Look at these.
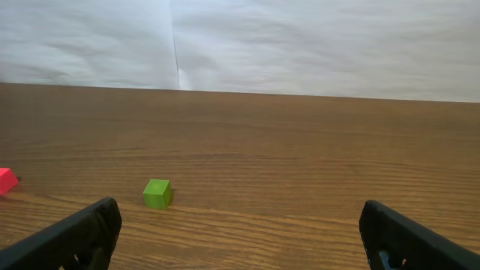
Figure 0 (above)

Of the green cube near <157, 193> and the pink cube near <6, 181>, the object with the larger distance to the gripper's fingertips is the pink cube.
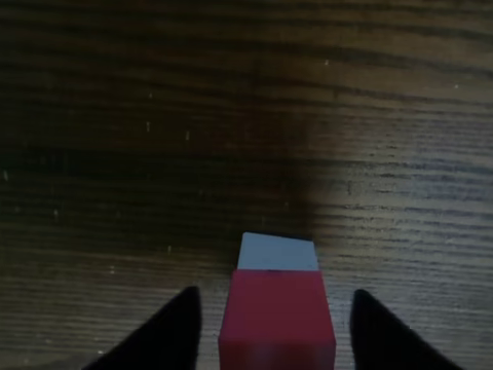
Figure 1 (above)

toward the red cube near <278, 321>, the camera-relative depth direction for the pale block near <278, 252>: closer
